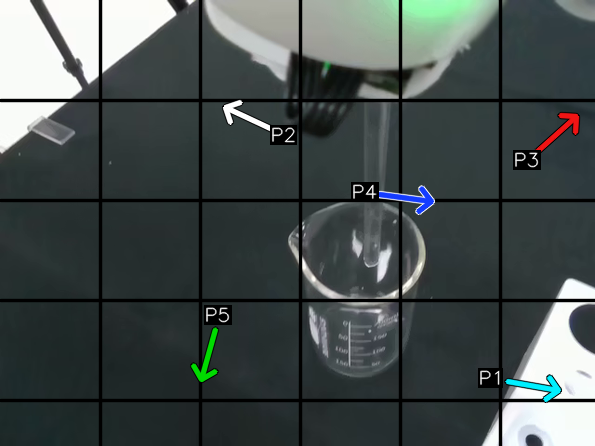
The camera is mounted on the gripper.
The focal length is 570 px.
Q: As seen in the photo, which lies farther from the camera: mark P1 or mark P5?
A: mark P5
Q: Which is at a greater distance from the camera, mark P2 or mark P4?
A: mark P2
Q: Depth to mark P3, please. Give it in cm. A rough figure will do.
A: roughly 50 cm
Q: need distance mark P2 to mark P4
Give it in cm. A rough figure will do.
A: roughly 22 cm
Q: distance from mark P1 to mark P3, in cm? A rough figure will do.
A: roughly 32 cm
